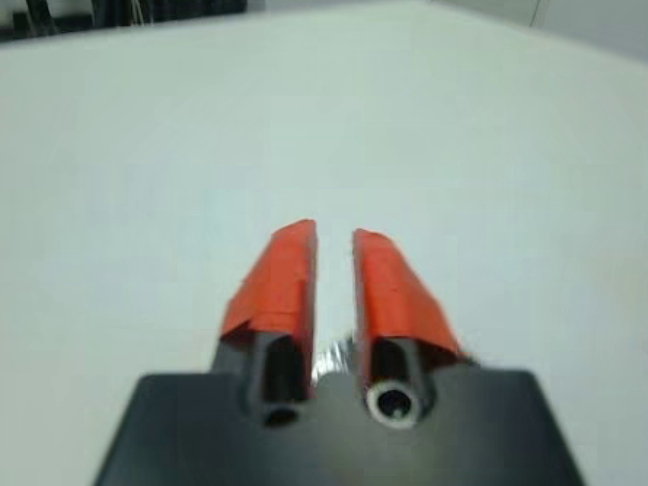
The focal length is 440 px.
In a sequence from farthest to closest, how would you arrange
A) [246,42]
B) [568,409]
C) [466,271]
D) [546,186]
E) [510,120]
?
[246,42], [510,120], [546,186], [466,271], [568,409]

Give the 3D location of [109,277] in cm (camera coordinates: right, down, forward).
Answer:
(-11.2, 1.8, 23.2)

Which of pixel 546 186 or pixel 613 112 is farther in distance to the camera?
pixel 613 112

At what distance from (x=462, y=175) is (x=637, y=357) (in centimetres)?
17.9

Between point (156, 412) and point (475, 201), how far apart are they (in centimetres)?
28.8

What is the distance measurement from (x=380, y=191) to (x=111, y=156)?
205 mm

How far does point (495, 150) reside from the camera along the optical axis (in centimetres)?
37.6

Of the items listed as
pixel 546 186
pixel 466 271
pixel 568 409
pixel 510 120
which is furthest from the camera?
pixel 510 120

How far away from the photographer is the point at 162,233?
0.266 m

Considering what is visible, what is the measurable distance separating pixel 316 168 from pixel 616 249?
209 millimetres

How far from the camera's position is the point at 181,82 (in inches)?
18.88

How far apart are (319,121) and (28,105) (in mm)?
265

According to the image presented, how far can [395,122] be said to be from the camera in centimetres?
41.6

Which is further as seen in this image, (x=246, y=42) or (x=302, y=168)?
(x=246, y=42)

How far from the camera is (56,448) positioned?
157 mm

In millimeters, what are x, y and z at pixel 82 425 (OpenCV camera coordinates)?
(-92, 70, 165)

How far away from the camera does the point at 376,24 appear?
75.4 cm

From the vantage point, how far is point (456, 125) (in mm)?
415

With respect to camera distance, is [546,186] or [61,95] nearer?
[546,186]

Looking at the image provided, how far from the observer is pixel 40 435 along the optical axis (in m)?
0.161

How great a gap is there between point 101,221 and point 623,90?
22.90 inches

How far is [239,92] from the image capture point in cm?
46.0

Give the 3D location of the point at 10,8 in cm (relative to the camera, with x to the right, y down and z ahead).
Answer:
(-162.4, -121.7, 237.9)
